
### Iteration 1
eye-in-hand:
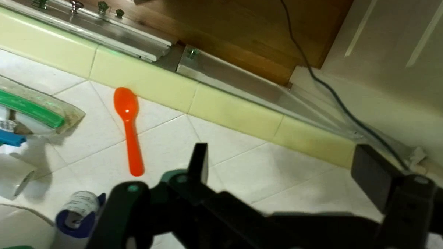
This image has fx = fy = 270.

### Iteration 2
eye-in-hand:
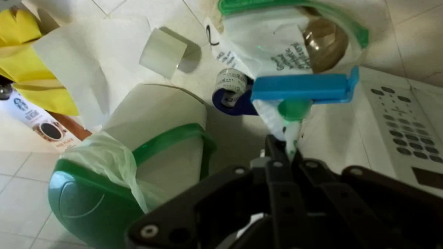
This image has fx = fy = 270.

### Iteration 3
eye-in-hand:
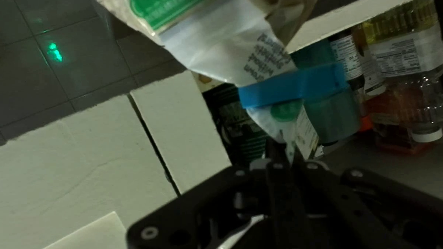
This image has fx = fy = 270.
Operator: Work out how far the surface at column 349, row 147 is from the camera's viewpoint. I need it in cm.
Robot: Approximately 59.1 centimetres
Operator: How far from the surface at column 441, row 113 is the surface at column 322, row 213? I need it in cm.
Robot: Approximately 39.4 centimetres
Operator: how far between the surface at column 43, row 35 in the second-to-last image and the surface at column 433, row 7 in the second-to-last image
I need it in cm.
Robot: Approximately 52.2 centimetres
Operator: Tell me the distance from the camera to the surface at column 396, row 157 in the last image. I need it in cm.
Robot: Approximately 49.5 centimetres
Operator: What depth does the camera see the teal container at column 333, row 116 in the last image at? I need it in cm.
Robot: Approximately 36.4 centimetres
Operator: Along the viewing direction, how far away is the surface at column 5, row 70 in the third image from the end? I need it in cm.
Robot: Approximately 39.9 centimetres
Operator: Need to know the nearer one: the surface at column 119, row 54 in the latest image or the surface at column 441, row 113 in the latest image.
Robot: The surface at column 441, row 113 in the latest image
